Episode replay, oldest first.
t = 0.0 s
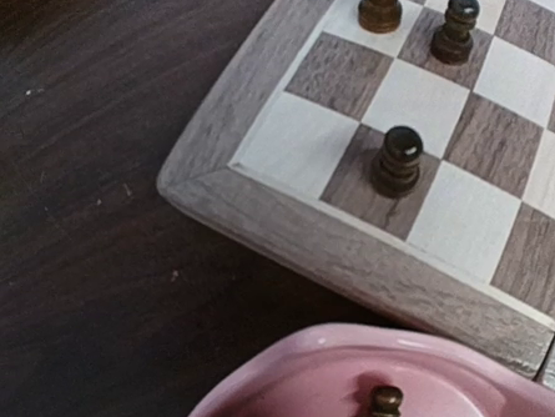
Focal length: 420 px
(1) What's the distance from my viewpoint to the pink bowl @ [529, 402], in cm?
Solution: 8.7 cm.
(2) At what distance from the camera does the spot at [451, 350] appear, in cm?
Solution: 10.0 cm.
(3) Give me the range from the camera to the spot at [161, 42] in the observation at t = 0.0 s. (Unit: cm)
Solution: 19.2 cm.
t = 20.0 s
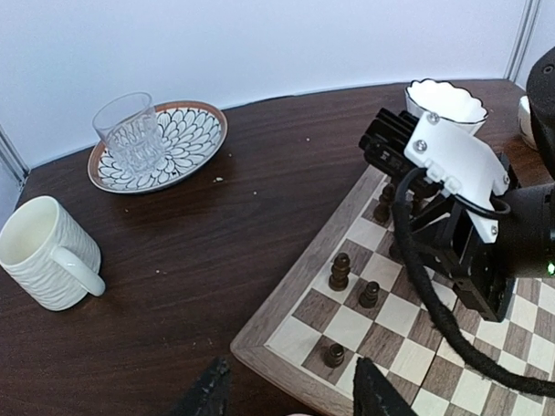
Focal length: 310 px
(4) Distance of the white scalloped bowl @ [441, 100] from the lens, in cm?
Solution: 45.9 cm.
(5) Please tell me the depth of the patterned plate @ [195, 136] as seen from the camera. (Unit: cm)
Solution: 43.6 cm.
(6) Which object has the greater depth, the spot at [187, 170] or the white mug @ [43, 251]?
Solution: The spot at [187, 170].
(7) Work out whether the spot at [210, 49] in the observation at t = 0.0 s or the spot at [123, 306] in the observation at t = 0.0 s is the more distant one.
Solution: The spot at [210, 49] in the observation at t = 0.0 s.
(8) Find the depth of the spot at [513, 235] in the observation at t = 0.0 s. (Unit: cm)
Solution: 11.9 cm.
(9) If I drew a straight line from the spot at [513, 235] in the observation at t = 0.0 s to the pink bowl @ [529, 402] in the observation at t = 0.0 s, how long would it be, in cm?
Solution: 5.4 cm.
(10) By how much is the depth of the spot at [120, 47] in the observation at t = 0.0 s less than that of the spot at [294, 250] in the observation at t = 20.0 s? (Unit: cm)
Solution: 11.1 cm.
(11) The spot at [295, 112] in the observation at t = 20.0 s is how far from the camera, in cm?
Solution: 48.2 cm.
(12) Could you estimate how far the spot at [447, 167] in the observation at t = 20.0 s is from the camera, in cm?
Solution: 13.8 cm.
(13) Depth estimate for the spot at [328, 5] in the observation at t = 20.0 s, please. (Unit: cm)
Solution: 43.5 cm.
